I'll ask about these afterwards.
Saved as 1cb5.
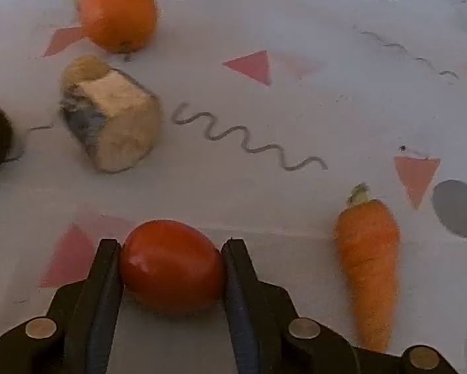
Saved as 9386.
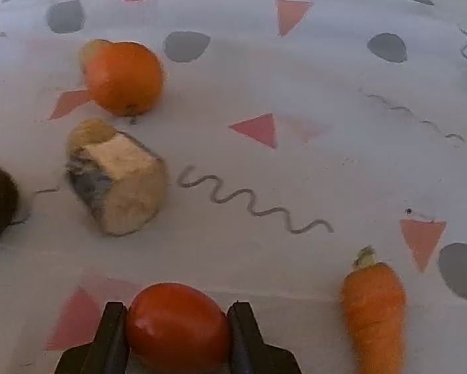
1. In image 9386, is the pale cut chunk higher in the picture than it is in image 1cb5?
no
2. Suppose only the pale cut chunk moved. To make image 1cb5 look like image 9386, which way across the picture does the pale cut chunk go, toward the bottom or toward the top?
toward the bottom
